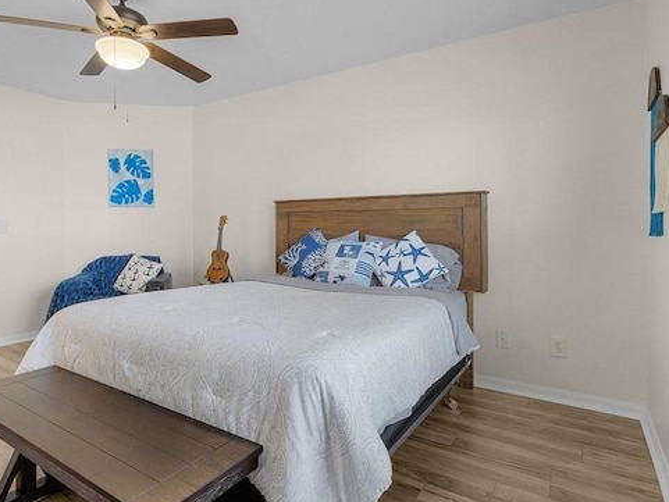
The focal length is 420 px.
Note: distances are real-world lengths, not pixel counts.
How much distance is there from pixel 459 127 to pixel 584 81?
0.75 meters

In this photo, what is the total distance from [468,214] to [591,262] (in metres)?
0.75

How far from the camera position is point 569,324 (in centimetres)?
279

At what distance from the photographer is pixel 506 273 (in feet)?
9.69

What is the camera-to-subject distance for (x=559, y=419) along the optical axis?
2575 millimetres

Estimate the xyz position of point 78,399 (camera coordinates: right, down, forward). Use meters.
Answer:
(-1.00, 0.58, 1.59)

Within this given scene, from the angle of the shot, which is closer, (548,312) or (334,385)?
(334,385)

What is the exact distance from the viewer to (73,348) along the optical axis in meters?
1.86

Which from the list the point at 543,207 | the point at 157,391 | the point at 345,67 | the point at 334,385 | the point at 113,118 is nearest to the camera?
the point at 334,385

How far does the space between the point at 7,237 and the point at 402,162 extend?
12.2 feet

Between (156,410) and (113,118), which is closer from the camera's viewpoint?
(156,410)

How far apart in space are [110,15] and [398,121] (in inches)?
83.3

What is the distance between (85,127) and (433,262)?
379 cm

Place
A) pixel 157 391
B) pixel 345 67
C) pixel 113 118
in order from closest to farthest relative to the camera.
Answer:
pixel 157 391
pixel 345 67
pixel 113 118

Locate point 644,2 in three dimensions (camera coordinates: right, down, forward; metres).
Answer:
(1.73, -1.41, 2.50)

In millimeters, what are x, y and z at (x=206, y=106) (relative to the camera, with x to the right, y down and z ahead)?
(-1408, -1585, 4450)

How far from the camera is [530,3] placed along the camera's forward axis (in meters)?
2.57

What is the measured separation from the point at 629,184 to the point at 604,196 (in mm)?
134

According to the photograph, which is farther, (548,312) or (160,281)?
(160,281)

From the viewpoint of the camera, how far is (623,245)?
8.63 feet

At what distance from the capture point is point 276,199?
13.1 ft

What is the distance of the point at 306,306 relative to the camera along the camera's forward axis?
216 cm

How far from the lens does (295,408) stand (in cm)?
126
